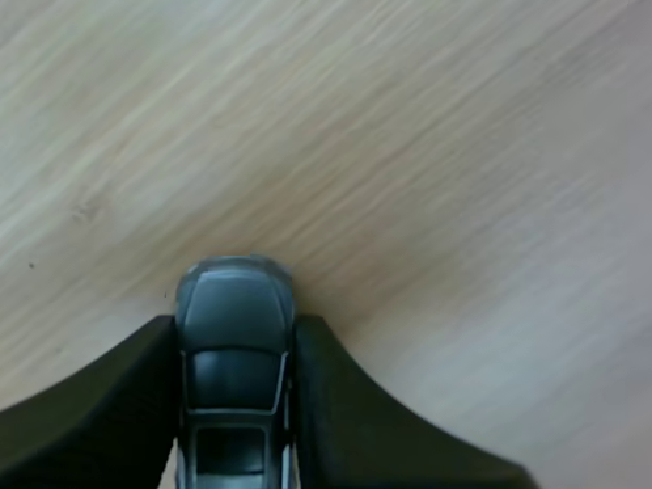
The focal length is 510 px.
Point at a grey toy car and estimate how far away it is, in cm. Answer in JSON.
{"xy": [236, 365], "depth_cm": 10.5}
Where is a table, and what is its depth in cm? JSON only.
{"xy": [397, 75], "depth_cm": 11.7}
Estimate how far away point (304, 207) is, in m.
0.121
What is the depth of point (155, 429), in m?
0.095
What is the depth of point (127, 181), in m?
0.122
